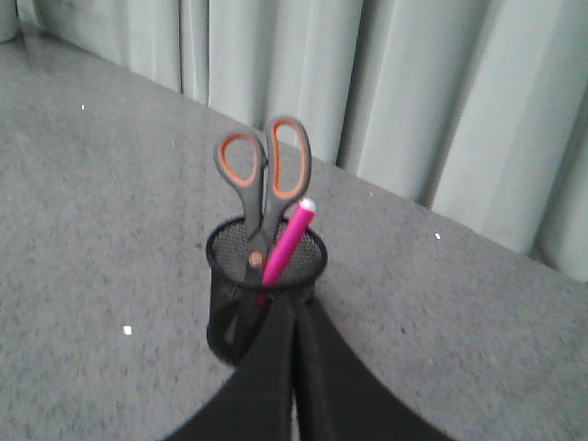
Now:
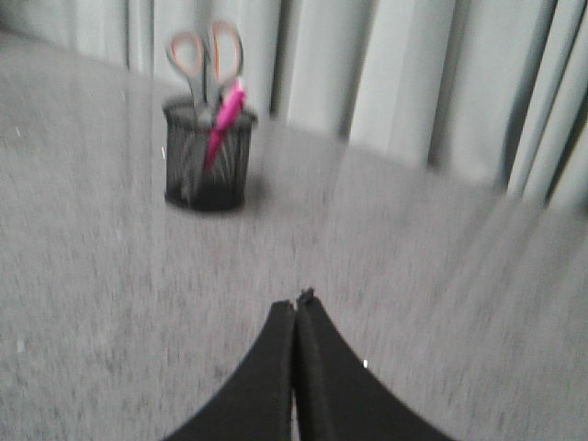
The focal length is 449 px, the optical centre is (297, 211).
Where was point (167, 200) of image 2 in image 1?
[209, 344]
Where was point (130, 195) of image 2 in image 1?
[166, 331]
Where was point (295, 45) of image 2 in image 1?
[372, 89]
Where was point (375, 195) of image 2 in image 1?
[471, 315]
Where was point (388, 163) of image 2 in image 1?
[483, 250]
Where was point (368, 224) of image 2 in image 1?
[466, 380]
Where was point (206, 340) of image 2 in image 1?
out of view
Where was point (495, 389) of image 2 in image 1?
out of view
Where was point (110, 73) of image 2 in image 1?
[161, 103]
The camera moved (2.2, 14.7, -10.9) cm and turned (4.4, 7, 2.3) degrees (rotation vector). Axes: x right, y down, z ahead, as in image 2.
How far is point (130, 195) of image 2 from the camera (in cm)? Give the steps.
In image 1: (166, 331)
Lens distortion: small
With the camera's turn undone = (166, 331) rotated by (-4.4, -7, -2.3) degrees = (106, 382)
Disparity in y = 382 − 195 = 187 px
Pixels from centre = 382 − 211 = 171 px
Depth = (focal length × move down − pixels from centre × move ahead) / disparity = (449 × 14.7 − 171 × (-10.9)) / 187 = (6600.3 − (-1863.9)) / 187 = 8464.2 / 187 = 45.3 cm
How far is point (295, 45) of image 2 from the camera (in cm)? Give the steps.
In image 1: (372, 89)
Lens distortion: small
With the camera's turn undone = (372, 89) rotated by (-4.4, -7, -2.3) degrees = (312, 125)
Disparity in y = 125 − 45 = 80 px
Pixels from centre = 125 − 211 = -86 px
Depth = (focal length × move down − pixels from centre × move ahead) / disparity = (449 × 14.7 − (-86) × (-10.9)) / 80 = (6600.3 − 937.4) / 80 = 5662.9 / 80 = 70.8 cm
